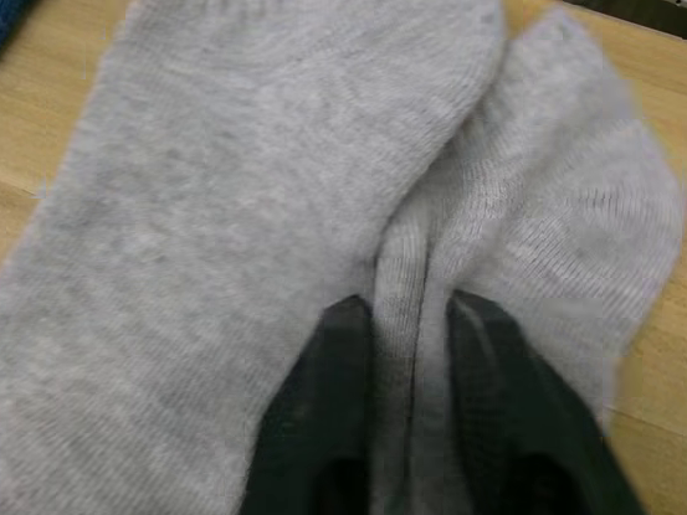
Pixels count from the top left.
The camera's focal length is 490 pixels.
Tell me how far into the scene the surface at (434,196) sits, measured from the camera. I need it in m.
0.099 meters
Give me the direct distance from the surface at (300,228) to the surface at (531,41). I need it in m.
0.069 meters
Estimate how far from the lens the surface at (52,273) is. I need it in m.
0.101 meters
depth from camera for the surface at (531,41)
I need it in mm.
109 millimeters
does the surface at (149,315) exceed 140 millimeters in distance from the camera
nope
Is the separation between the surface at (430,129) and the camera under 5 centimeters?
nope
